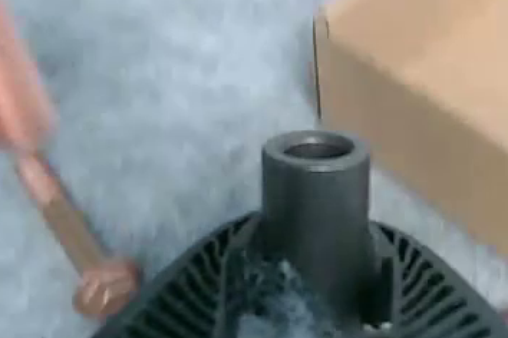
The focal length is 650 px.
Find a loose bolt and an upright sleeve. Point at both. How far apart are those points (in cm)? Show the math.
Loose bolt: at (93, 271), depth ≈ 18.5 cm
Upright sleeve: at (317, 179), depth ≈ 10.9 cm
Offset across the image ≈ 7.6 cm
Depth offset = 18.5 - 10.9 = 7.6 cm
Total distance = sqrt(offset across the image^2 + depth offset^2) = sqrt(7.6^2 + 7.6^2) = 10.7 cm
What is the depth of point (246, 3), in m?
0.290
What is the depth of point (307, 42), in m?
0.274
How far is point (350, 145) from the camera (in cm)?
12.2
